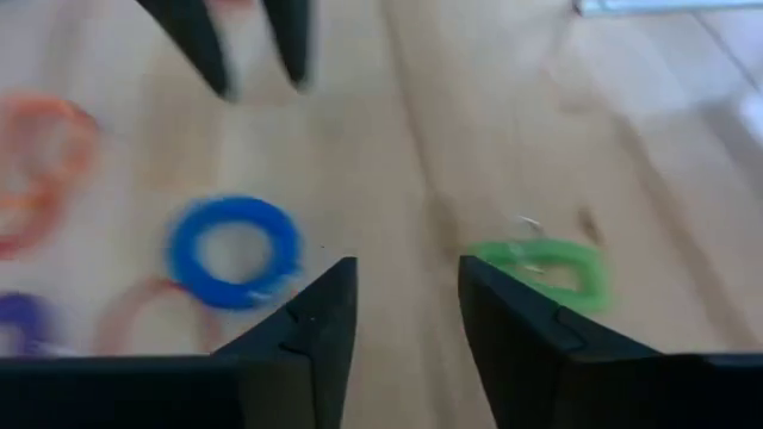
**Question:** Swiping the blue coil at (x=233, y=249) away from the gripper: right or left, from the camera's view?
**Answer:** left

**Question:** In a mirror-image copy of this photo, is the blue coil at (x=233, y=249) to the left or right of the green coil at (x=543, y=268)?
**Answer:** right

